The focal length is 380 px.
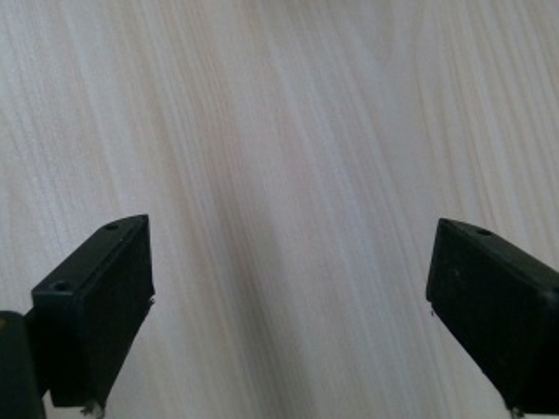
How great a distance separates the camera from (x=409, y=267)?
181mm

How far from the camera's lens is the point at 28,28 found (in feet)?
0.483

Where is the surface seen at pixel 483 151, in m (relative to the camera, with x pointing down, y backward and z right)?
(-0.028, -0.188, 0.097)

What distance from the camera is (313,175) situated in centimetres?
17.1

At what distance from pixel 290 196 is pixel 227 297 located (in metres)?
0.052

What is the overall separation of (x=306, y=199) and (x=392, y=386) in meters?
0.096

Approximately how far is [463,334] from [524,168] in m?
0.139

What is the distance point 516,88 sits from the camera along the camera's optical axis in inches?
7.54

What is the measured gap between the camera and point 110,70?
0.506 feet

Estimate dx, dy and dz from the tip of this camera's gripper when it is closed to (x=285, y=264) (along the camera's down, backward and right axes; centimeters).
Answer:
(1.6, -5.7, 0.2)

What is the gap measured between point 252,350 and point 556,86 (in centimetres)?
19.4

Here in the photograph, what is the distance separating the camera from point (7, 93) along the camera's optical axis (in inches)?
5.74

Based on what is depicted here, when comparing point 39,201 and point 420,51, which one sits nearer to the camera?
point 39,201

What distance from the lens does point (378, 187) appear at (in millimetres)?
177

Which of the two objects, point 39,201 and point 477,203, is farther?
point 477,203

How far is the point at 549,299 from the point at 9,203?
0.175 meters

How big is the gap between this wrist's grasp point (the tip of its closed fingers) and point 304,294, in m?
0.066

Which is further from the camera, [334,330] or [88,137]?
[334,330]

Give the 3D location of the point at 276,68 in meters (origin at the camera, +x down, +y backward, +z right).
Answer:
(-0.062, -0.168, -0.001)

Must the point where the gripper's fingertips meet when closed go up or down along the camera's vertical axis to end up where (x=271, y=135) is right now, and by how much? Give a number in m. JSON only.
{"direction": "up", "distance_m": 0.041}

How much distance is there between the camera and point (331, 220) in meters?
0.173

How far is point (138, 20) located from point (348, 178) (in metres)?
0.114

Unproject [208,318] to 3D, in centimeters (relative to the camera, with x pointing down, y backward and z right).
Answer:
(4.7, -16.2, -3.1)

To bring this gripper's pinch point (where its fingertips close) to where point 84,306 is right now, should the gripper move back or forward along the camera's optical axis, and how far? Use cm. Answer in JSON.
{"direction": "back", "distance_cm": 5.0}

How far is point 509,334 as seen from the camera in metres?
0.075
